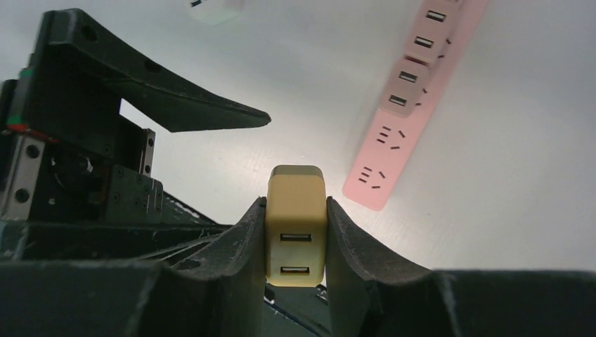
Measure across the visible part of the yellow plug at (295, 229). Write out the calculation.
Physical span: about 5.6 cm
Edges: (295, 165), (295, 286)
Span in the image = 286 - 165 = 121 px
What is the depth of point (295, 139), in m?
0.336
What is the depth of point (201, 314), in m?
0.048
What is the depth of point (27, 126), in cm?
12.7
